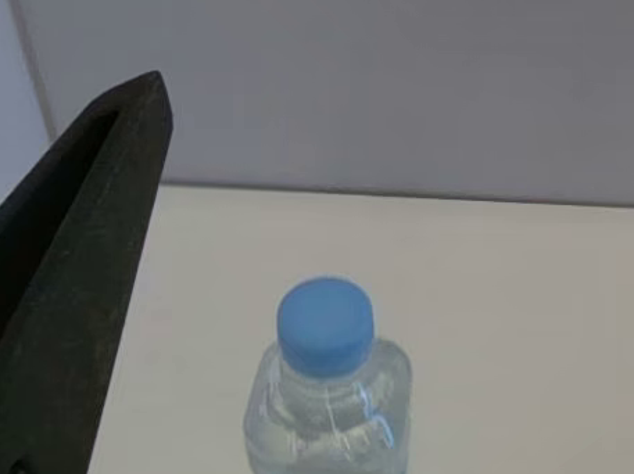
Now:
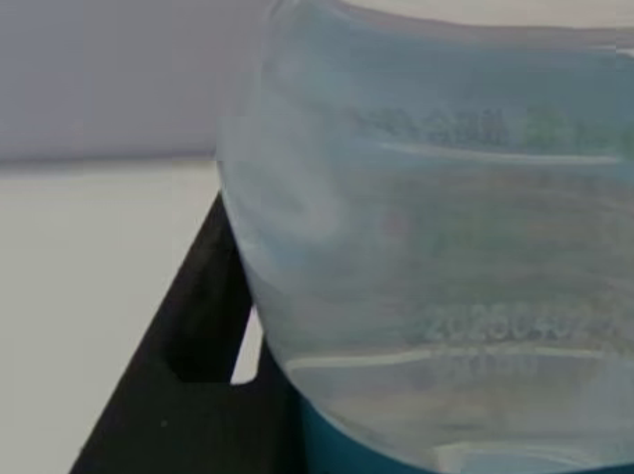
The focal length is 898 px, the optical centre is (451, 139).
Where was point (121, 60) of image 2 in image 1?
[298, 125]
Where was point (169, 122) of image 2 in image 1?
[324, 163]
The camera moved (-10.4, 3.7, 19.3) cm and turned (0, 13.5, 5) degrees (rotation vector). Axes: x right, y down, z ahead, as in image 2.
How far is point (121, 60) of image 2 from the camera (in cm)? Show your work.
Same point in image 1: (298, 125)
Lens distortion: small
Corrected for the turn = (298, 125) rotated by (0, -13.5, -5) degrees = (66, 148)
Disparity in y = 148 - 60 = 88 px
Pixels from centre = 148 - 139 = 9 px
Depth = (focal length · move down - pixels from centre · move ahead) / disparity = (898 · 3.7 - 9 · 19.3) / 88 = (3322.6 - 173.7) / 88 = 3148.9 / 88 = 35.8 cm
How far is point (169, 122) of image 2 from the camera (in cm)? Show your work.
Same point in image 1: (324, 163)
Lens distortion: small
Corrected for the turn = (324, 163) rotated by (0, -13.5, -5) degrees = (99, 186)
Disparity in x = 99 - 169 = -70 px
Pixels from centre = 99 - 451 = -352 px
Depth = (focal length · move right - pixels from centre · move ahead) / disparity = (898 · (-10.4) - (-352) · 19.3) / (-70) = (-9339.2 - (-6793.6)) / (-70) = -2545.6 / (-70) = 36.4 cm
